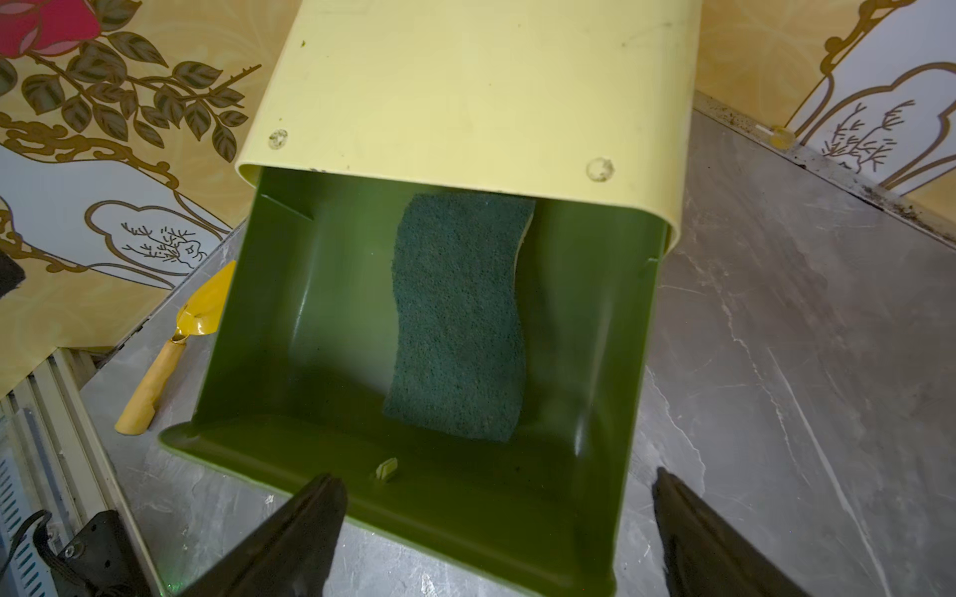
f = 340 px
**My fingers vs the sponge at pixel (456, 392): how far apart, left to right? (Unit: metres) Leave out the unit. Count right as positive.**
-0.017

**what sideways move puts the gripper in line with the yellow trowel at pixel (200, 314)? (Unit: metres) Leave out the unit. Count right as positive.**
-0.324

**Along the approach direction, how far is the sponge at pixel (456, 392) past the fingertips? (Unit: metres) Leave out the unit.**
0.070

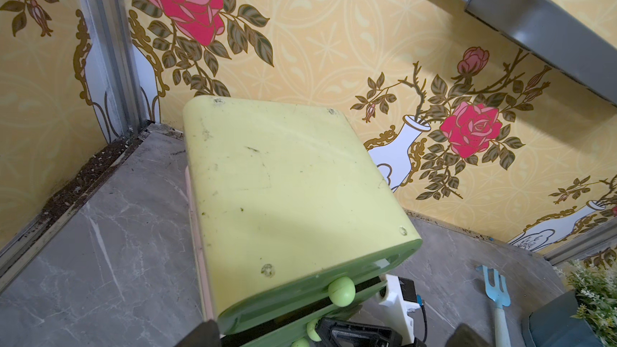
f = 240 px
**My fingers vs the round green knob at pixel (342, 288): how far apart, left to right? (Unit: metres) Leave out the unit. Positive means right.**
0.011

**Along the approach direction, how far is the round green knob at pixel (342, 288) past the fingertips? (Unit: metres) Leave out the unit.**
0.082

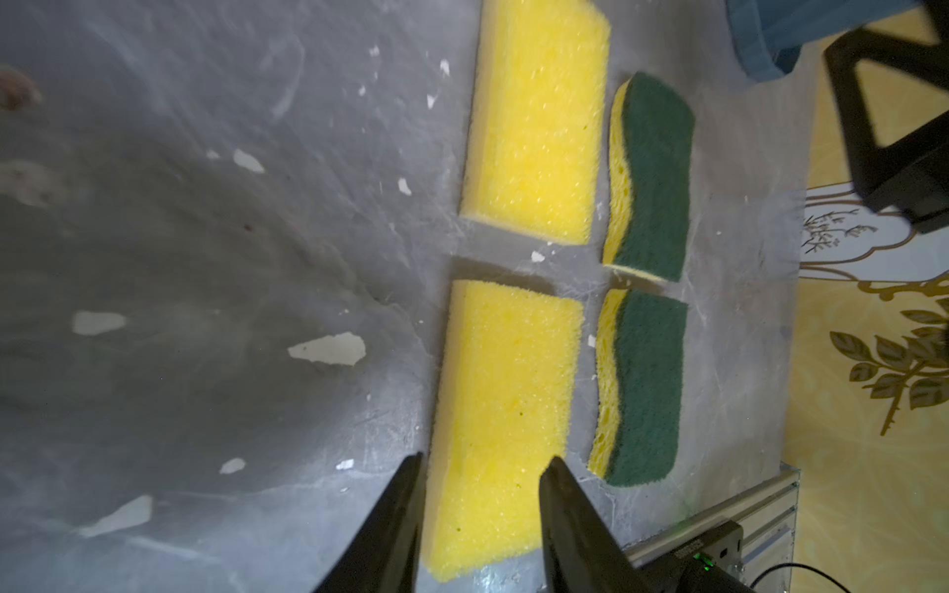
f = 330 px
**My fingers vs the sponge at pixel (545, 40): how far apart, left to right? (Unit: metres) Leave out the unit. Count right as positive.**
0.032

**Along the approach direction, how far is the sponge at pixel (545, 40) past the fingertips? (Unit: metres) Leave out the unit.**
0.124

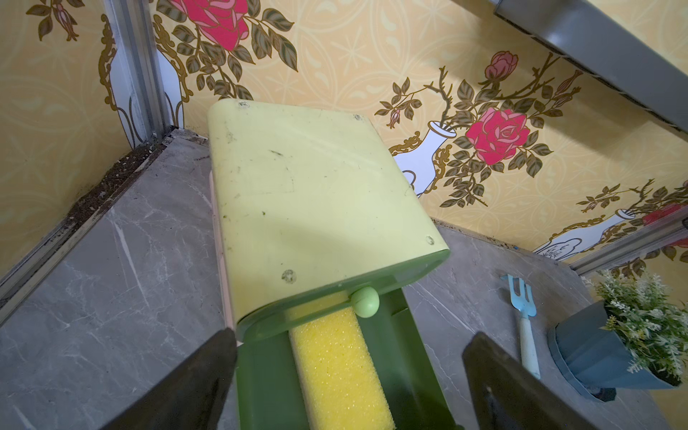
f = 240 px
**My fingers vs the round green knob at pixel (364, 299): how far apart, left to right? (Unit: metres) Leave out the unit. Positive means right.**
0.016

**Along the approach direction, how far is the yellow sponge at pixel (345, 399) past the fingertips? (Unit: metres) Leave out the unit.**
0.066

